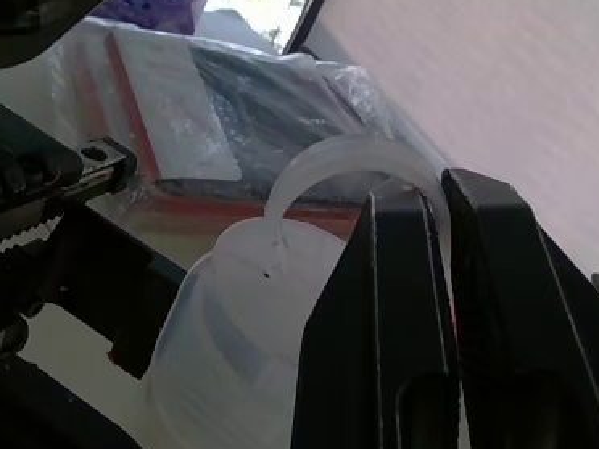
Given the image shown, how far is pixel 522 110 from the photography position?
809mm

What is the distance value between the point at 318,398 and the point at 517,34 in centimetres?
83.5

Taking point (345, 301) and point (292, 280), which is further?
point (292, 280)

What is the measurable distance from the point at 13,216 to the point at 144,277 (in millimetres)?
35

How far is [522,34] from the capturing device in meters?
0.796

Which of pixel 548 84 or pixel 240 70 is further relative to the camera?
pixel 548 84

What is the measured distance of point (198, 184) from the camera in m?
0.416

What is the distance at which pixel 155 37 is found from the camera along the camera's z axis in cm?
50.5

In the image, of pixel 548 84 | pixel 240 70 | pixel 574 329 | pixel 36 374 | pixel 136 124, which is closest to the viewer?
pixel 574 329

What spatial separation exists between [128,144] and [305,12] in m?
0.739

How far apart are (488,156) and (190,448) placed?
0.797m

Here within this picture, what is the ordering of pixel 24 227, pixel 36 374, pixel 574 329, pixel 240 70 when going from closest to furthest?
pixel 574 329
pixel 36 374
pixel 24 227
pixel 240 70

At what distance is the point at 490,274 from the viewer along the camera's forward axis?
0.224 feet

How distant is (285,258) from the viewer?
121 millimetres

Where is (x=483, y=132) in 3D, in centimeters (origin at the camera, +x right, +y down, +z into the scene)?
(25.4, -12.7, 85.6)

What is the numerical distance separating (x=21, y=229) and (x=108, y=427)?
5.1cm

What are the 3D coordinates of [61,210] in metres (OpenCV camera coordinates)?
(-0.051, -0.003, 0.142)

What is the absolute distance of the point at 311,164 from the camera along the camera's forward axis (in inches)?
4.49

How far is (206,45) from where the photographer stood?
1.745 ft

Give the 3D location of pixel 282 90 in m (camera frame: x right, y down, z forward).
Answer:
(-0.014, -0.114, 0.539)

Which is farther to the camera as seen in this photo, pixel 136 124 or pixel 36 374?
pixel 136 124

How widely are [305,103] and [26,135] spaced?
0.427 meters

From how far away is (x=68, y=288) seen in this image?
0.508 feet
